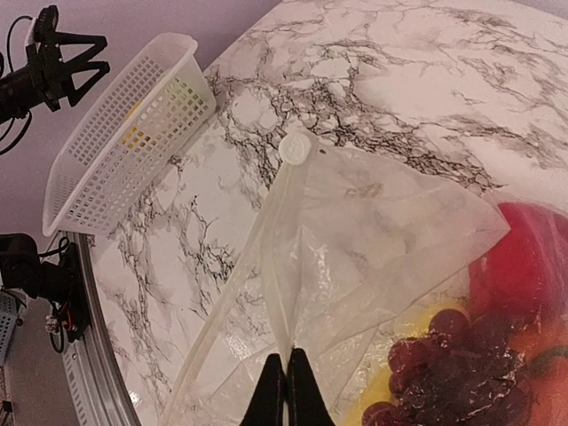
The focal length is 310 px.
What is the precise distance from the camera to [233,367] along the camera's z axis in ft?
0.802

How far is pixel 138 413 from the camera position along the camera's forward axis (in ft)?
0.900

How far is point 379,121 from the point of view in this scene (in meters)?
0.283

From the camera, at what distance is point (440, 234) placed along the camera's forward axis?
0.221 m

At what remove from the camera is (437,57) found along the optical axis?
27.8cm

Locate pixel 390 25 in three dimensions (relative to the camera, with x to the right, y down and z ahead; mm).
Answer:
(150, -246, 336)

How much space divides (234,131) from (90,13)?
0.387 metres

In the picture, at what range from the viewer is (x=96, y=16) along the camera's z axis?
1.369 feet

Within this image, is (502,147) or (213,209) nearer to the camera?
(502,147)

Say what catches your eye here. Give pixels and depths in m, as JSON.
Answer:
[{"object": "zip-top bag", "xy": [382, 214], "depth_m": 0.254}]

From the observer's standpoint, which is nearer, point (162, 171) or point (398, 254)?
point (398, 254)

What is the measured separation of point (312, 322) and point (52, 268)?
42.6cm

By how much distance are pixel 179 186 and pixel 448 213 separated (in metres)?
0.323

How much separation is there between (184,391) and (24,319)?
0.603 meters

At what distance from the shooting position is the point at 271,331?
9.69 inches

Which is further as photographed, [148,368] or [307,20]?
[307,20]

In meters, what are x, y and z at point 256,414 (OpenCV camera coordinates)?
(-0.005, 0.048, 0.061)

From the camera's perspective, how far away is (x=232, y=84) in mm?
444
